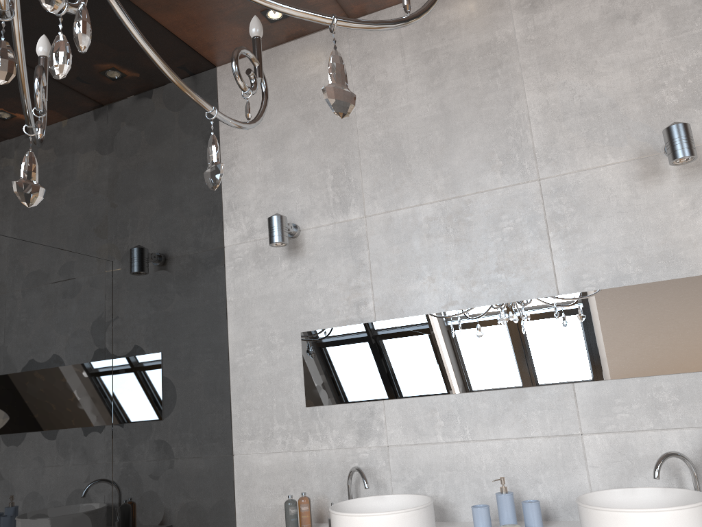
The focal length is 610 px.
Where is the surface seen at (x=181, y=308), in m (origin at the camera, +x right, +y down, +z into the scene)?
(-0.84, 0.22, 3.00)

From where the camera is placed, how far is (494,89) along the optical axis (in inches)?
116

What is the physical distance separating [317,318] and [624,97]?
1.77 m

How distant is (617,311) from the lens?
2557 millimetres

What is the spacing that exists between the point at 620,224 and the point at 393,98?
4.23ft

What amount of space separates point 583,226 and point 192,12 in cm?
223

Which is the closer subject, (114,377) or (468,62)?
(114,377)

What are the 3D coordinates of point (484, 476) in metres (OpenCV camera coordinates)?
(0.58, 0.93, 2.66)

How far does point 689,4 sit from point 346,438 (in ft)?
8.21

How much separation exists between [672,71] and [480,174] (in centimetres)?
92

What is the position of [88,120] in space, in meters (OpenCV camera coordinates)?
(-1.14, -0.62, 2.64)

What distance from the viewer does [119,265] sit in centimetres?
267

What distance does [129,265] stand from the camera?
8.92ft

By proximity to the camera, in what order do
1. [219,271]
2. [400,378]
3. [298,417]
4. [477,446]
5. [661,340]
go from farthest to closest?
[219,271] → [298,417] → [400,378] → [477,446] → [661,340]

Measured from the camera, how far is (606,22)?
2791 millimetres

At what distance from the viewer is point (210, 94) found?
3579 mm

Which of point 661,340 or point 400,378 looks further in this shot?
point 400,378

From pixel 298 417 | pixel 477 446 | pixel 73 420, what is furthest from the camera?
pixel 298 417

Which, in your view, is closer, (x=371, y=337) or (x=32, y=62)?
(x=32, y=62)

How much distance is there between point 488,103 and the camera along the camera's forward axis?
295 cm

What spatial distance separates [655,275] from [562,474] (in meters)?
0.92

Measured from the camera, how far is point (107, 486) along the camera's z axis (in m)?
2.40

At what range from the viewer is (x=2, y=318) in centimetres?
211
